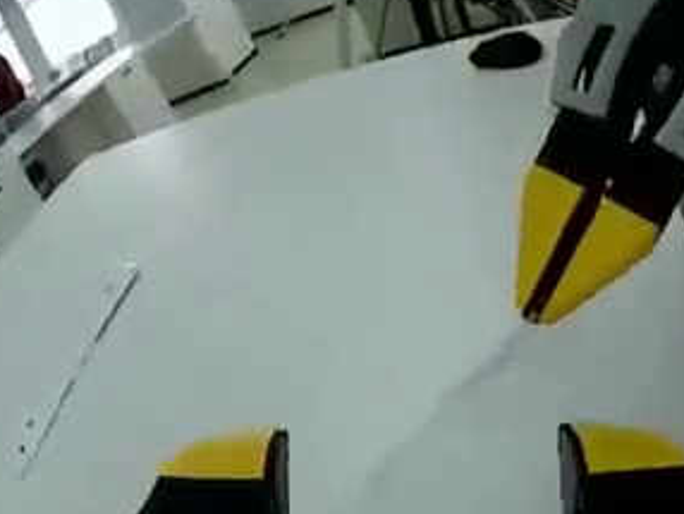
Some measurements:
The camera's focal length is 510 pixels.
Of the two, the point at x=321, y=139 and the table at pixel x=285, y=242, which is closest to the camera?
table at pixel x=285, y=242
I need to know: is the point at x=596, y=127 nearer the camera than the point at x=89, y=374 is? (Y/N)
Y
Which is at a greater distance from the camera, the point at x=568, y=340 or the point at x=197, y=464?
point at x=568, y=340
Quick check: how far is the point at x=568, y=340 from the table at pixel x=285, y=242 in centimetres? No need to be exact. Number only.
31
How far off is the point at x=77, y=39 from whoever took this picture in centimetres? No need to be exact. Number only.
492
More than 40 cm between the camera and the point at x=154, y=158? (Y/N)
Y
